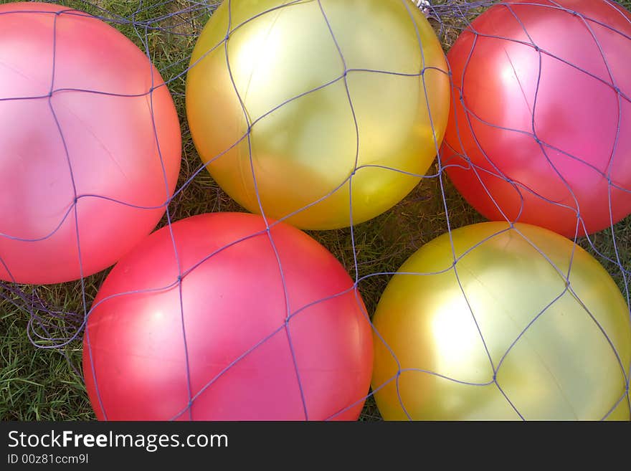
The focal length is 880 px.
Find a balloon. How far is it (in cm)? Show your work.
Pixel: (227, 329)
Edges: (87, 329), (369, 327)
Size in the image = √((369 − 87)² + (329 − 327)²) = 282 px
Physical size ≈ 22.0 cm
Distance from the camera = focal length × physical size / size in the image = 880 × 22.0 / 282 = 68.7 cm
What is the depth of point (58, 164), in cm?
68.6
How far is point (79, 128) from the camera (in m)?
0.70
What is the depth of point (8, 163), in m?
0.68
